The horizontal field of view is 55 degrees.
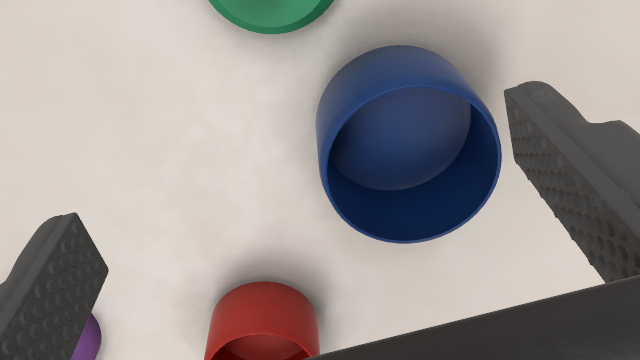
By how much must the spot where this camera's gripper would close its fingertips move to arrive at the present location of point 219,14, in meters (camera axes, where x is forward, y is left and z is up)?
(0.263, 0.063, 0.115)

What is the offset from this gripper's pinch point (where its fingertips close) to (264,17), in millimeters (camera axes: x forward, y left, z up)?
(224, 28, 103)

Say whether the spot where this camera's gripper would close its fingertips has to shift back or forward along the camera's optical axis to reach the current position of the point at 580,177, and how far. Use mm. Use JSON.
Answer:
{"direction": "back", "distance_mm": 49}

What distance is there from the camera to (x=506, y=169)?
0.486 metres

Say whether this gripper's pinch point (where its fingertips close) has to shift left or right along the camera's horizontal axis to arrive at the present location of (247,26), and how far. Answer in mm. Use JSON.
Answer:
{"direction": "left", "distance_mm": 41}

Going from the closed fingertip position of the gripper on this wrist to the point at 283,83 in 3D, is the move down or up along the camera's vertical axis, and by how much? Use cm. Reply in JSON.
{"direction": "up", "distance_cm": 7.2}

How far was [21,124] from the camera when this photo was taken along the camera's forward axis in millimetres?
451

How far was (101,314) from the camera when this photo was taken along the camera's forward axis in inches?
21.18

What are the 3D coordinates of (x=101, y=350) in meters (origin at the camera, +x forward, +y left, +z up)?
(0.557, 0.200, -0.156)

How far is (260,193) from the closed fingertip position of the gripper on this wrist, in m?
0.334

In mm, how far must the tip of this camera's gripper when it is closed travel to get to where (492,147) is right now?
282

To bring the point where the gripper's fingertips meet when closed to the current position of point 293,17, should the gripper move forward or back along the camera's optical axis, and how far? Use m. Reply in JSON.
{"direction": "forward", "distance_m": 0.225}

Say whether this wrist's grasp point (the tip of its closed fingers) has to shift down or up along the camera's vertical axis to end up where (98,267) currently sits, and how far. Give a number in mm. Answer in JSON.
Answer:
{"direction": "down", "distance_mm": 21}

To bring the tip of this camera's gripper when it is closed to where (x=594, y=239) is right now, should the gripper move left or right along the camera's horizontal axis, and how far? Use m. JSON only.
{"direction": "right", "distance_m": 0.055}

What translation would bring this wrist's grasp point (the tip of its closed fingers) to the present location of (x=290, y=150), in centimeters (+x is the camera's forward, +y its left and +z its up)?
(31.4, 1.6, 2.4)

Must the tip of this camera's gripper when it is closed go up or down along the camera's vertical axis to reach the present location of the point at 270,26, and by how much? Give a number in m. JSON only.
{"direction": "up", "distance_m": 0.098}

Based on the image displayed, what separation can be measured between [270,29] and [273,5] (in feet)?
0.085

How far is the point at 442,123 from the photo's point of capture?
1.514 feet

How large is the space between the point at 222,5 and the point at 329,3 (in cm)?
6.9

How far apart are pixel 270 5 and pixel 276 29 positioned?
0.026 m
